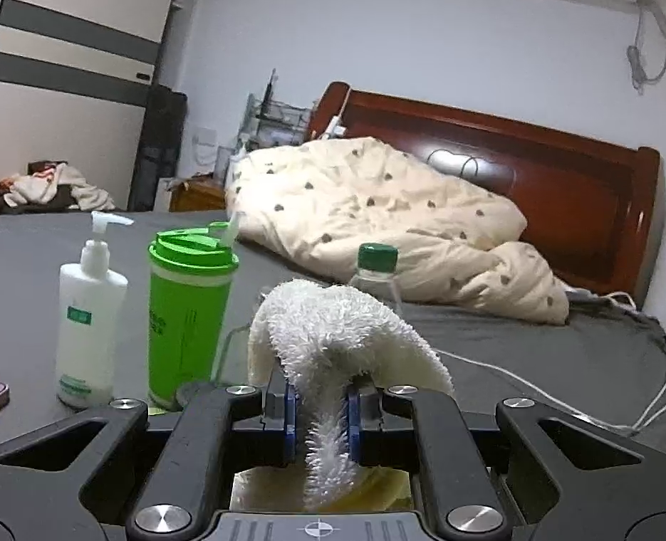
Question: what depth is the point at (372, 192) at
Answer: roughly 58.1 inches

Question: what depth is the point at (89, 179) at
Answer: roughly 100.1 inches

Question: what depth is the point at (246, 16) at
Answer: roughly 103.8 inches

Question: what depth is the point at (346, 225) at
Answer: roughly 50.8 inches

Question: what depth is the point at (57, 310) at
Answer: roughly 26.6 inches

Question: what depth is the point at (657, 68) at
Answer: roughly 70.6 inches

